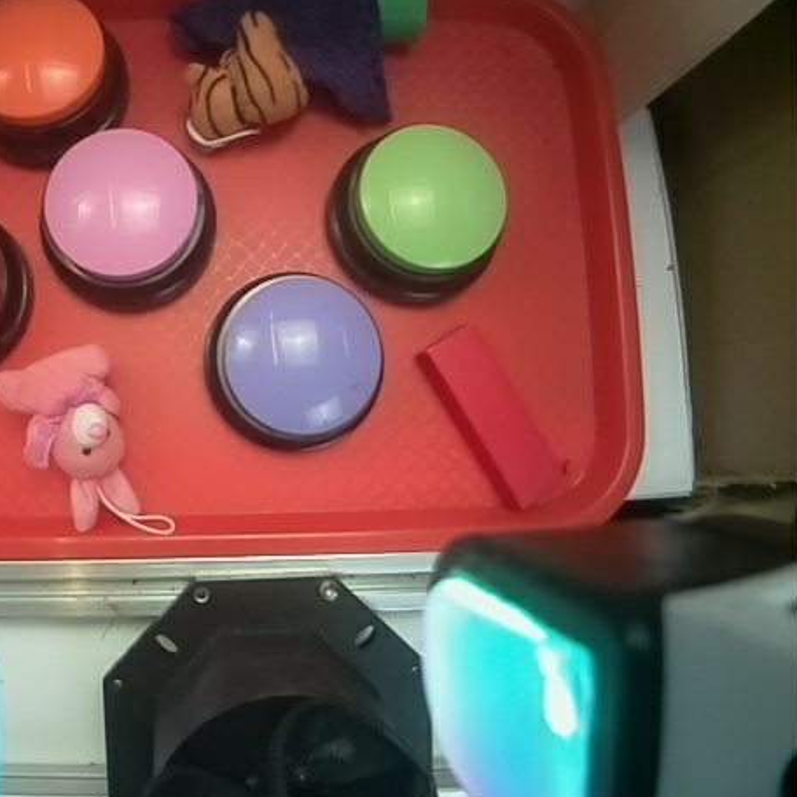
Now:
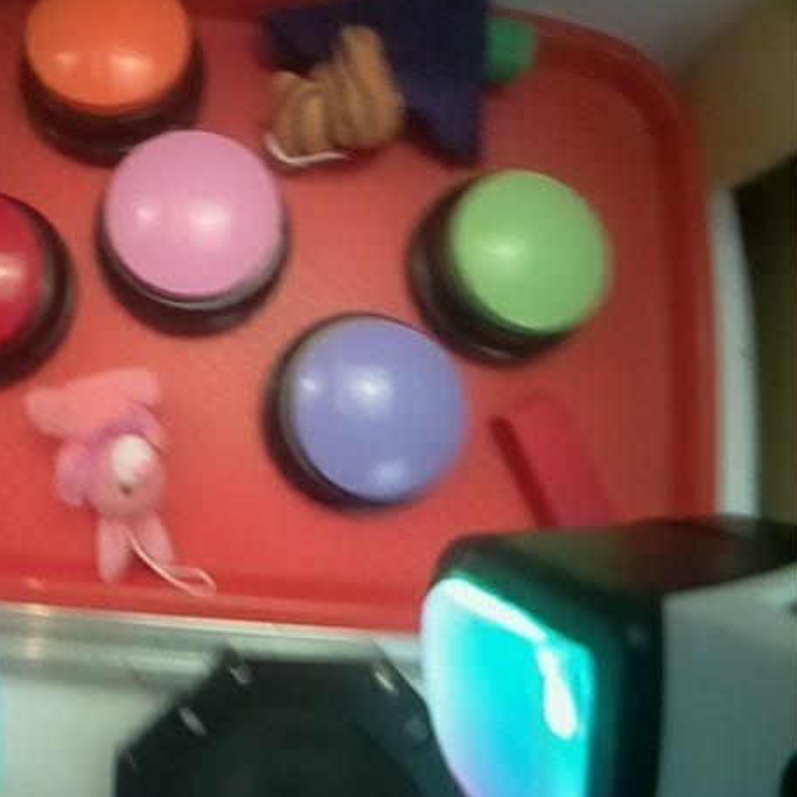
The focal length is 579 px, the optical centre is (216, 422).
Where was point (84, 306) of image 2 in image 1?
[39, 296]
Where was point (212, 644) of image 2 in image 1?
[177, 574]
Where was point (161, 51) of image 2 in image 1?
[83, 59]
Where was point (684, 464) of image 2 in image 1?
[610, 379]
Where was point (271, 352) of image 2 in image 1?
[209, 317]
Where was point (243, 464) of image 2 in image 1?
[195, 420]
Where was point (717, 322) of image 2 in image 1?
[632, 242]
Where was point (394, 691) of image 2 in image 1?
[340, 600]
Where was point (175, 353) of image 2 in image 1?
[125, 329]
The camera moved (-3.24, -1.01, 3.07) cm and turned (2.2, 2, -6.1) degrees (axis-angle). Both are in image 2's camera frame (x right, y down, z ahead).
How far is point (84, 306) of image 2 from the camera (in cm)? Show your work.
Match in image 1: (39, 296)
Lens distortion: small
Without the rotation = (39, 296) rotated by (-2.2, -2, 6.1) degrees = (32, 299)
Parallax in x = 32 - 84 = -52 px
Pixels from centre = 32 - 216 = -184 px
Depth = (focal length × move right - pixels from centre × move ahead) / parallax = (579 × (-3.24) - (-184) × 3.07) / (-52) = (-1875.96 - (-564.88)) / (-52) = -1311.08 / (-52) = 25.2 cm
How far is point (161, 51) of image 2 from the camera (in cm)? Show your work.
Match in image 1: (83, 59)
Lens distortion: too large to triangulate
Depth ≈ 23.7 cm
